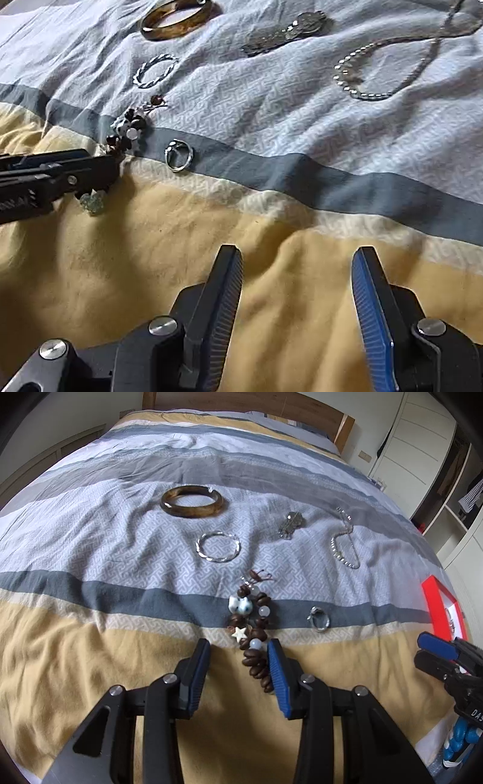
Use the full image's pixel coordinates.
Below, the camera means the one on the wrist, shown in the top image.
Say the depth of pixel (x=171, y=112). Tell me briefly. The range from the camera to pixel (x=171, y=112) is 24.9 cm.
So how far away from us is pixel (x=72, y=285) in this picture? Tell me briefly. The depth at pixel (x=72, y=285) is 18.9 cm.
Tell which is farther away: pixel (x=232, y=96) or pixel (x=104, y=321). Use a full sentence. Comparing pixel (x=232, y=96) with pixel (x=104, y=321), the object at greater depth is pixel (x=232, y=96).
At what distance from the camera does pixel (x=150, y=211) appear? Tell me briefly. Along the camera's viewing axis, pixel (x=150, y=211) is 20.4 cm out.
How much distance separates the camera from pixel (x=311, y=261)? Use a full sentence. Relative to the camera, pixel (x=311, y=261) sits at a depth of 16.1 cm.
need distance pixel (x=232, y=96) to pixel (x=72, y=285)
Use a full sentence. The direct distance between pixel (x=232, y=96) and pixel (x=72, y=285) works out to 15.3 cm.
